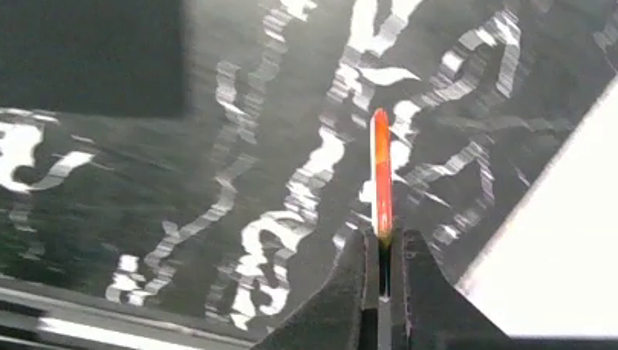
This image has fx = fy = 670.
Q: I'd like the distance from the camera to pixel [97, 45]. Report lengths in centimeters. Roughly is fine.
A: About 29 cm.
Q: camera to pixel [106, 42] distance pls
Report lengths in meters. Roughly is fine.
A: About 0.28 m.
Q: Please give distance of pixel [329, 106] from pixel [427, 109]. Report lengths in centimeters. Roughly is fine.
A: About 5 cm.
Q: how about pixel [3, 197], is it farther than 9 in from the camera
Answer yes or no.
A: Yes.
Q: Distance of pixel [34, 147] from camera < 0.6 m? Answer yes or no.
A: Yes.
